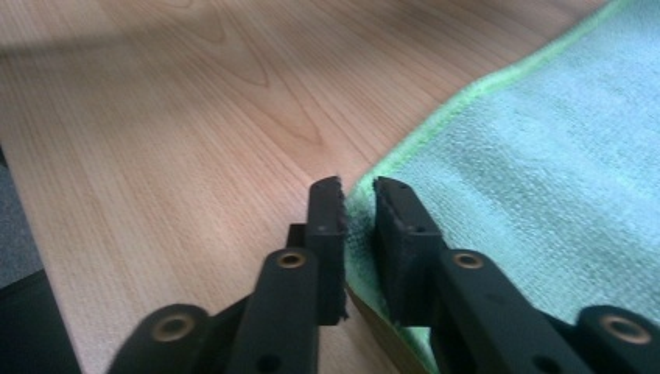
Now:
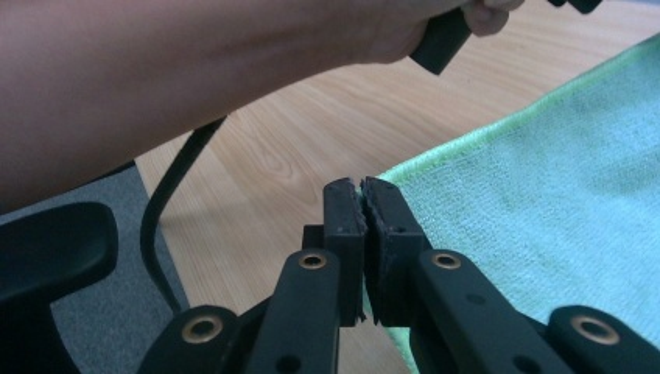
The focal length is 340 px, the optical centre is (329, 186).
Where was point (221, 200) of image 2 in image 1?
[79, 32]
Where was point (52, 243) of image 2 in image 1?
out of view
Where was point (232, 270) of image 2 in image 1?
[87, 126]
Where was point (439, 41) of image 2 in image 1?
out of view
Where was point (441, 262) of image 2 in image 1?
on the gripper
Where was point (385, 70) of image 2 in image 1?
out of view
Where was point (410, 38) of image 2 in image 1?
out of view
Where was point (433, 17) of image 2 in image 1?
out of view
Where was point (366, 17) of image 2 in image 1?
out of view
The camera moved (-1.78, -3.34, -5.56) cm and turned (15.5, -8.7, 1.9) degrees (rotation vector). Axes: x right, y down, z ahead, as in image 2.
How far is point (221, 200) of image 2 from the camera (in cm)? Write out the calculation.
In image 1: (79, 32)
Lens distortion: small
Without the rotation = (79, 32) rotated by (-15.5, 8.7, -1.9) degrees = (162, 148)
Shift in x = 162 − 221 = -59 px
Pixels from centre = 162 − 329 = -167 px
Depth = (focal length × move right − pixels from centre × move ahead) / shift = (340 × (-1.78) − (-167) × (-5.56)) / (-59) = (-605.2 − 928.52) / (-59) = -1533.72 / (-59) = 26.0 cm
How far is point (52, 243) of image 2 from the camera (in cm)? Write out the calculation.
In image 1: out of view, so can't triangulate
Estimated depth ≈ 26.0 cm
